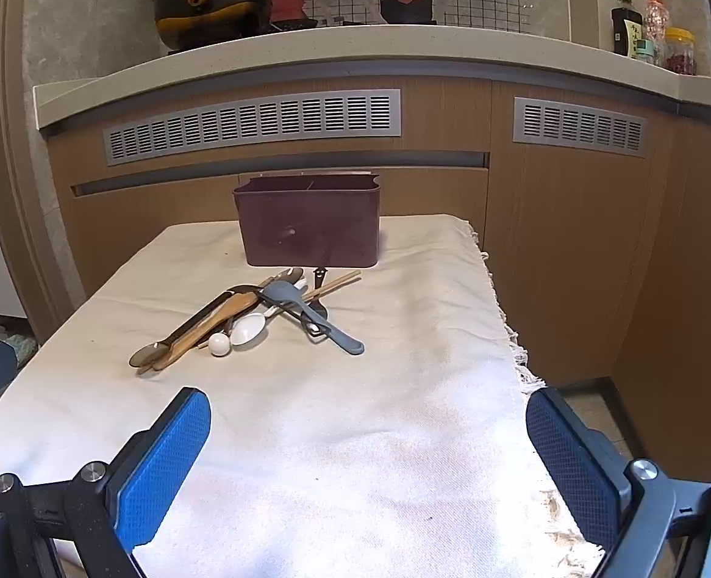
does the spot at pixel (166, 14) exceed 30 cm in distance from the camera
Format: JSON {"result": true}
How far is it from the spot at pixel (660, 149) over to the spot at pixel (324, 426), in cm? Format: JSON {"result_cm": 76.2}
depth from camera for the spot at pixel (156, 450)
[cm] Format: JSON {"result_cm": 8.0}
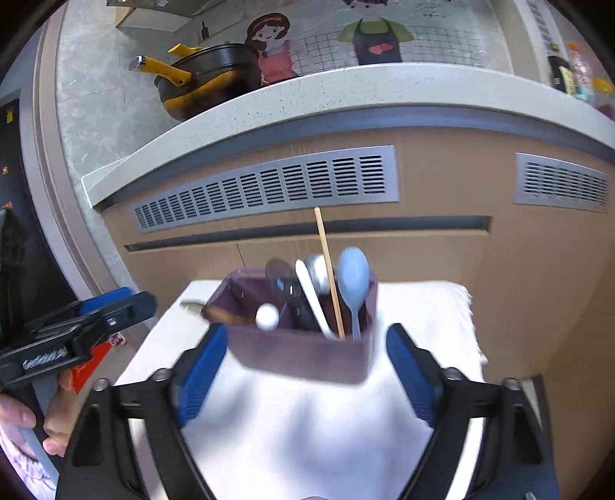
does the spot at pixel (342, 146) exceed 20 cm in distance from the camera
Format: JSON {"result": true}
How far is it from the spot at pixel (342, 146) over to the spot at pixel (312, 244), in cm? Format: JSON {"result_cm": 16.3}
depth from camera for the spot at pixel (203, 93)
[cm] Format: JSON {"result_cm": 43.4}
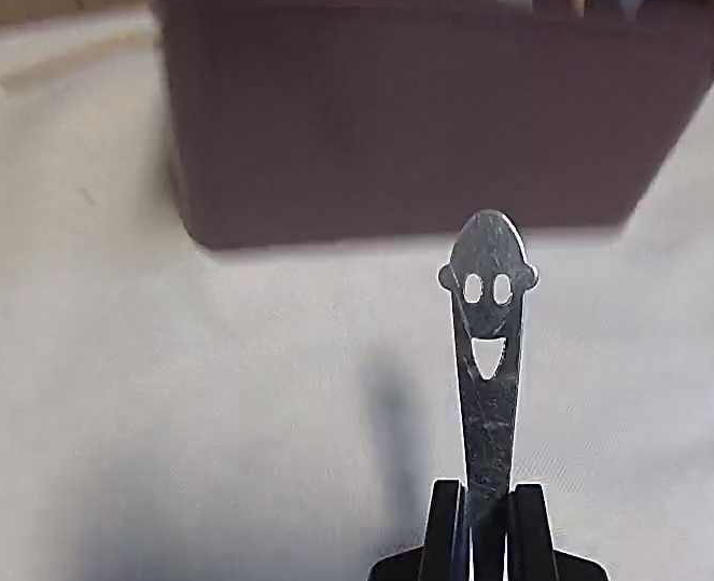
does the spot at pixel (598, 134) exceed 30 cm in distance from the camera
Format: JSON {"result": false}
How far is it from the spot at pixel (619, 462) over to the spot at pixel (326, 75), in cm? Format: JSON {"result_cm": 14.5}
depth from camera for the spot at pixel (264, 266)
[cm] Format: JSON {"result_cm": 23.1}
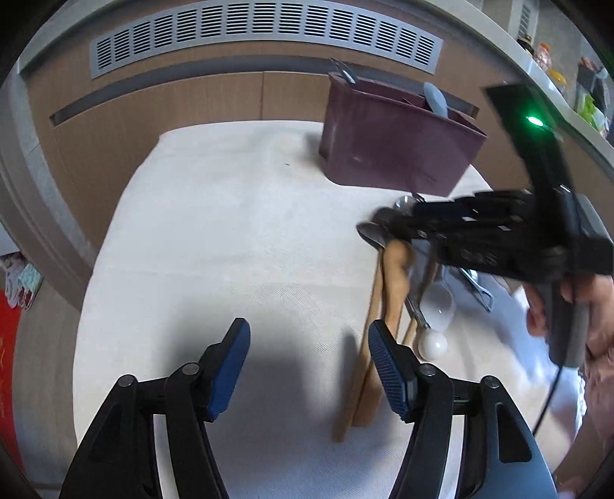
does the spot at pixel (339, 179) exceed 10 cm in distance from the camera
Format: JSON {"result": true}
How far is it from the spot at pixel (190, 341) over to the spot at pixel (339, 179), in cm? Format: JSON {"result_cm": 20.1}
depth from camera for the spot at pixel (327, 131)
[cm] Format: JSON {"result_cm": 22.2}
